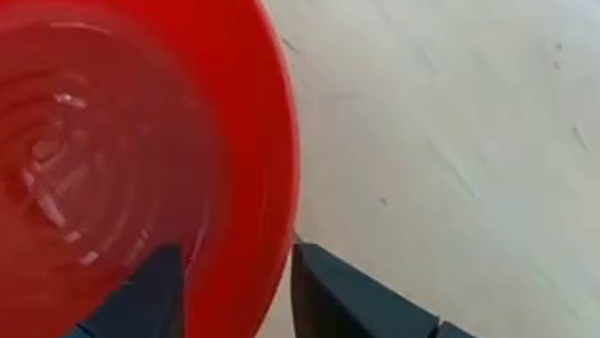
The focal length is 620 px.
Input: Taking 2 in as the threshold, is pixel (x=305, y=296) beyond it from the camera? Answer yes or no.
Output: yes
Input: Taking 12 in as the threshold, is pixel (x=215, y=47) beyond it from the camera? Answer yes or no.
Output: no
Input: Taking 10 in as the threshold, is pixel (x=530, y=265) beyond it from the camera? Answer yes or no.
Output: no
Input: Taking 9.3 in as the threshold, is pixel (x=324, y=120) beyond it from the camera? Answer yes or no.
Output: no
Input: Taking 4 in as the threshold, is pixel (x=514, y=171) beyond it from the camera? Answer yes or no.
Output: yes
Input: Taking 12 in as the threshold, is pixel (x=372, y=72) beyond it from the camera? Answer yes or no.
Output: no
